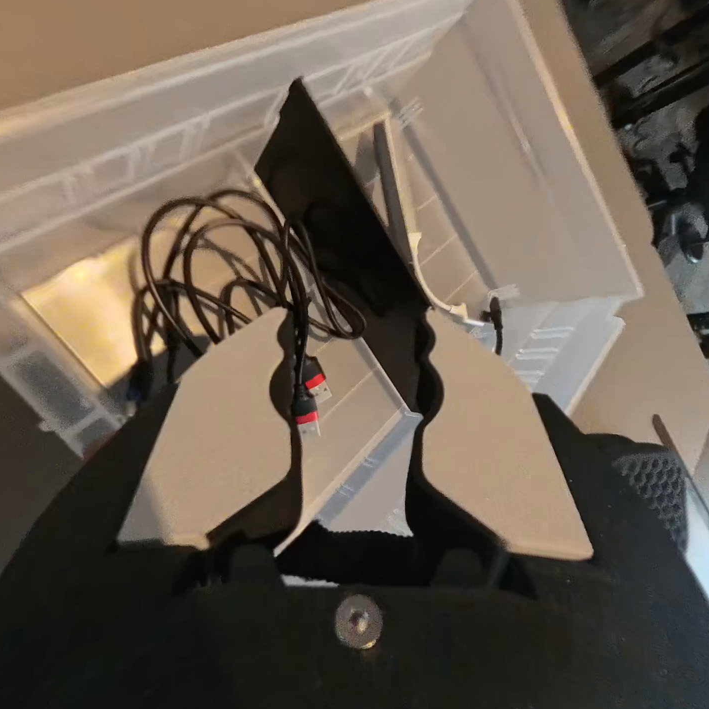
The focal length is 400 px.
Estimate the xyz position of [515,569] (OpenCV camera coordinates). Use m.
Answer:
(0.025, 0.033, 0.064)

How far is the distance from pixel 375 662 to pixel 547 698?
0.019m

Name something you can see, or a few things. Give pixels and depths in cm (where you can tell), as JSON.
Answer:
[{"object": "white cable", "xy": [436, 300]}, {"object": "grey bar", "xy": [386, 181], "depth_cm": 25.1}, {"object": "coiled black USB cable", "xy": [212, 254]}, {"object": "clear plastic bin", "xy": [186, 67]}, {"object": "black divider", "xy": [332, 196], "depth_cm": 19.5}]

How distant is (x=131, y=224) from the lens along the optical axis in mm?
190

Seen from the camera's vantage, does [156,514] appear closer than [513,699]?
No

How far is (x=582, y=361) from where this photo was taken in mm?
234

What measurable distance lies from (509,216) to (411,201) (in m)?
0.072

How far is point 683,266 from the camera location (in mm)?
2319

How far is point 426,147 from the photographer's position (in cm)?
29.6

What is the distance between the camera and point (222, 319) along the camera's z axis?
224mm

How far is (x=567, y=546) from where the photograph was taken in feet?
0.212

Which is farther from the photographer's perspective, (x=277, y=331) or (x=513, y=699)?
(x=277, y=331)

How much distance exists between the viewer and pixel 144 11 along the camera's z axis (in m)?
0.211

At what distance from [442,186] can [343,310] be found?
0.146 meters

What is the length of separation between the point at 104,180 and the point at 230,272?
8.7cm

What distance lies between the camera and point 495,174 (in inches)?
10.83

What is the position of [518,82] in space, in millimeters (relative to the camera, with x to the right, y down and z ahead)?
(96, -161, 229)
